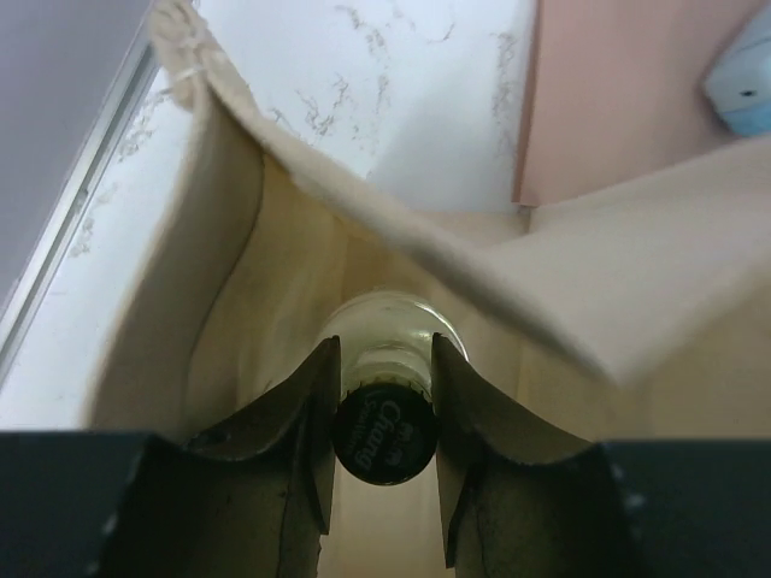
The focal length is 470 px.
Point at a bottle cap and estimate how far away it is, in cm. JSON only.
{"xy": [387, 424], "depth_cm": 11.4}
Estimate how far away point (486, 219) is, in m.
0.315
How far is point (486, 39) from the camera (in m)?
0.309
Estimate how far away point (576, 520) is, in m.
0.038
